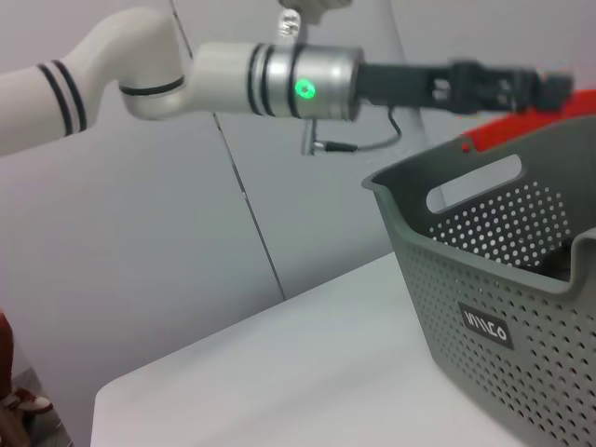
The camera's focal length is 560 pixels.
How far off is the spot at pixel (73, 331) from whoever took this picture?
The spot at pixel (73, 331) sits about 88.0 centimetres away.

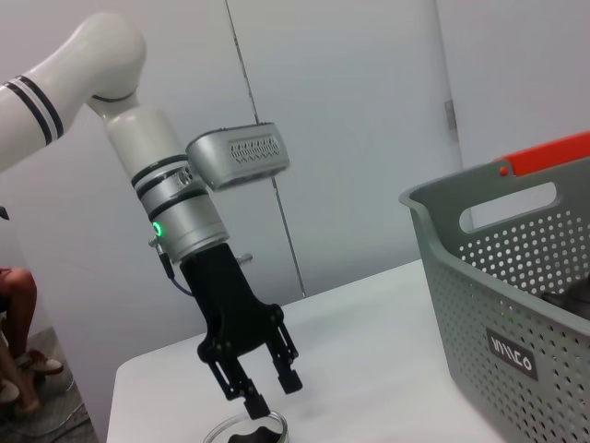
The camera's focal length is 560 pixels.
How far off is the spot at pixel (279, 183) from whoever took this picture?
The spot at pixel (279, 183) sits about 88.8 centimetres away.

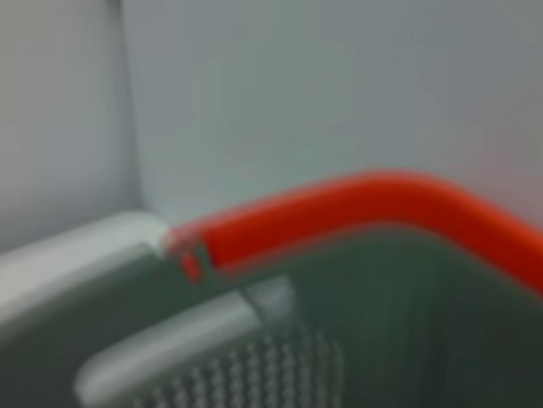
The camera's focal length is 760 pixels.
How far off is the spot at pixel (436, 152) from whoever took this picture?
The spot at pixel (436, 152) sits about 38.9 centimetres away.

